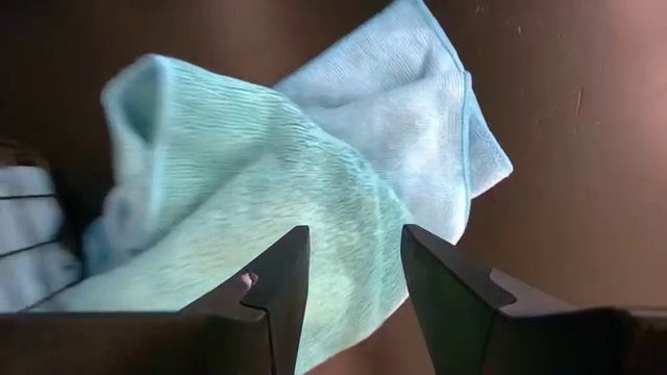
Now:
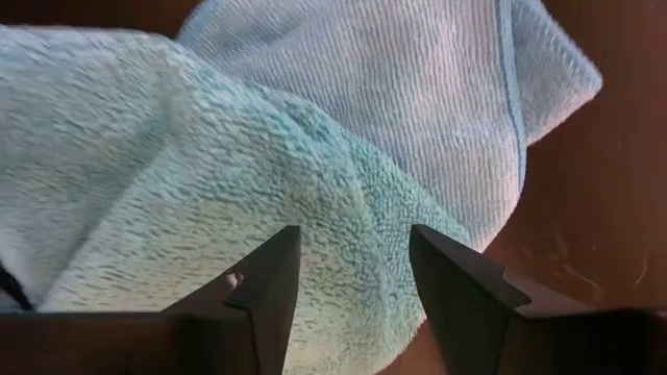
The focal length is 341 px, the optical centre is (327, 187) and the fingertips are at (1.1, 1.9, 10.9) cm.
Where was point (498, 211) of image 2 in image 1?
[451, 235]
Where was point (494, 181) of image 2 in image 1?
[451, 216]
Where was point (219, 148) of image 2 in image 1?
[303, 161]
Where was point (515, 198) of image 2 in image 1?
[462, 229]
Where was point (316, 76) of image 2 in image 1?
[356, 133]
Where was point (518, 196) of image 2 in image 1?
[464, 229]
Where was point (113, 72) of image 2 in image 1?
[251, 107]
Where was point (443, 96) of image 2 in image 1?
[427, 159]
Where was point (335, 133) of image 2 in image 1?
[367, 167]
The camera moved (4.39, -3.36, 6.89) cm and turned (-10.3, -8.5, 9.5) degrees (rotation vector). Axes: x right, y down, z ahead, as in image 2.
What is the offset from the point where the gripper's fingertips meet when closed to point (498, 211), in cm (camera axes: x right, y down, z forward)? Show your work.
Same point in image 1: (451, 235)
Lens distortion: small
With the camera's turn undone = (451, 235) rotated by (10.3, 8.5, -9.5) degrees = (513, 148)
Parallax in y = 148 - 211 = -63 px
Pixels from centre = 148 - 187 = -39 px
Depth = (focal length * move down - pixels from centre * move ahead) / parallax = (341 * (-3.36) - (-39) * 6.89) / (-63) = (-1145.76 - (-268.71)) / (-63) = -877.05 / (-63) = 13.9 cm
Right of the camera = (x - centre x) * depth / focal length = (498 - 327) * 13.9 / 341 = 7.0 cm
Down from the camera = (y - centre y) * depth / focal length = (211 - 187) * 13.9 / 341 = 1.0 cm
From the fingertips = (right, down, depth) - fingertips = (7.0, 1.0, 13.9) - (1.1, 1.9, 10.9) = (5.9, -0.9, 3.0) cm
Is that point where the fingertips would close? no
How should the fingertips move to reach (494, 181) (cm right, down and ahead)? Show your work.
Same point in image 1: (451, 216)
Lens distortion: small
With the camera's turn undone = (451, 216) rotated by (10.3, 8.5, -9.5) degrees = (511, 128)
Parallax in y = 128 - 181 = -53 px
Pixels from centre = 128 - 187 = -59 px
Depth = (focal length * move down - pixels from centre * move ahead) / parallax = (341 * (-3.36) - (-59) * 6.89) / (-53) = (-1145.76 - (-406.51)) / (-53) = -739.25 / (-53) = 13.9 cm
Right of the camera = (x - centre x) * depth / focal length = (494 - 327) * 13.9 / 341 = 6.8 cm
Down from the camera = (y - centre y) * depth / focal length = (181 - 187) * 13.9 / 341 = -0.2 cm
From the fingertips = (right, down, depth) - fingertips = (6.8, -0.2, 13.9) - (1.1, 1.9, 10.9) = (5.7, -2.1, 3.0) cm
Is that point where the fingertips would close? no
